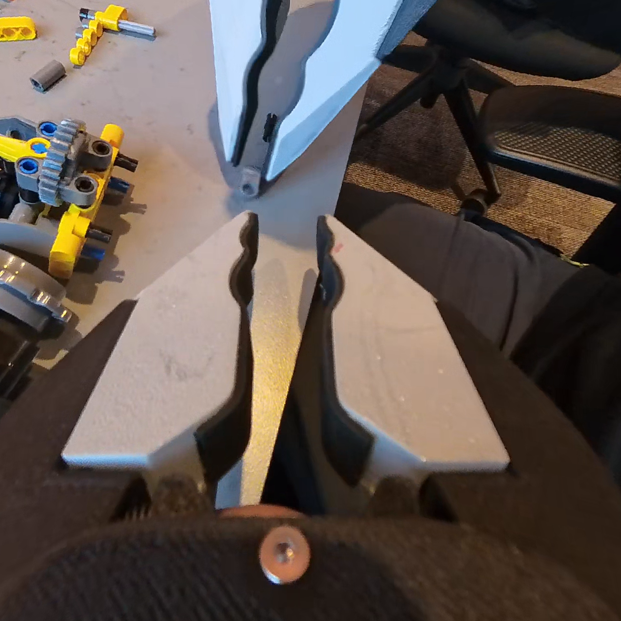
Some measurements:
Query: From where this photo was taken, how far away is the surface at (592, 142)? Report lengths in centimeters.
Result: About 28.5 centimeters
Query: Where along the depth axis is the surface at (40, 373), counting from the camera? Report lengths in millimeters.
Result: About 145 millimeters
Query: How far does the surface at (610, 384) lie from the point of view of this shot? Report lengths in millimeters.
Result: About 199 millimeters
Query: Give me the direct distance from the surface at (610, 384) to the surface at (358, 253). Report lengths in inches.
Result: About 6.1 inches
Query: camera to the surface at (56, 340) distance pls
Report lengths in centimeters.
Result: About 14.9 centimeters
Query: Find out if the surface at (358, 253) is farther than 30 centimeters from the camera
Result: No
